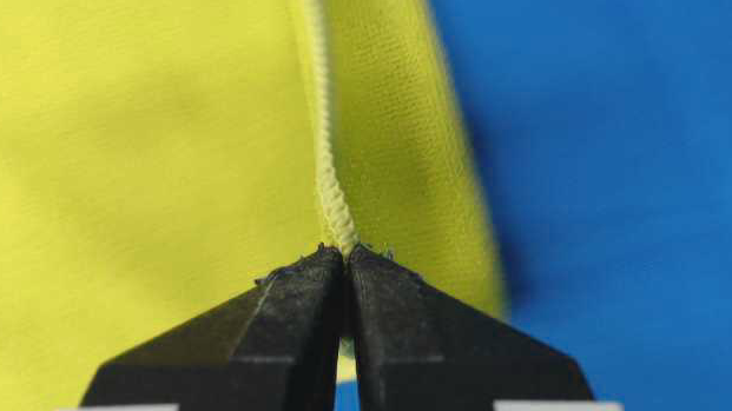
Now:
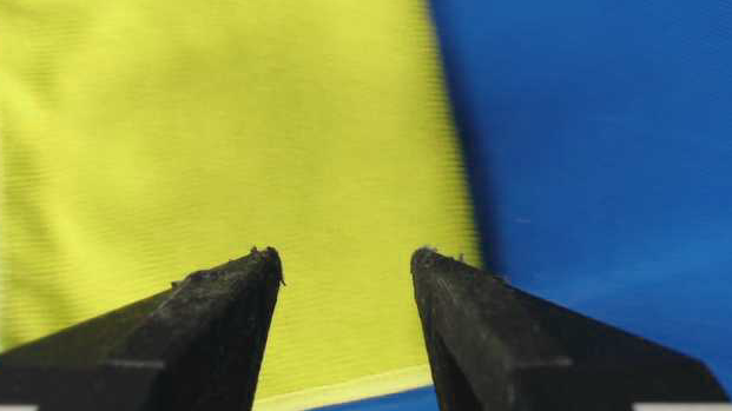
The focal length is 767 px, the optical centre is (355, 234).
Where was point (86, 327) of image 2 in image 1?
on the gripper
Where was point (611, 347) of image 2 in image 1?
on the gripper
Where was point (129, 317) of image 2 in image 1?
on the gripper
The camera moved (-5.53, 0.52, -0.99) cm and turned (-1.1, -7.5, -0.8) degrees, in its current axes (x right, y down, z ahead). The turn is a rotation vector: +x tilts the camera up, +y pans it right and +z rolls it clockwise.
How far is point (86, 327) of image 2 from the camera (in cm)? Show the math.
Same point in image 1: it moves with the camera, so can't triangulate
Depth by eye ≈ 9.2 cm
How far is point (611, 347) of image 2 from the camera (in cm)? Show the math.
Same point in image 1: it moves with the camera, so can't triangulate
Depth by eye ≈ 8.4 cm
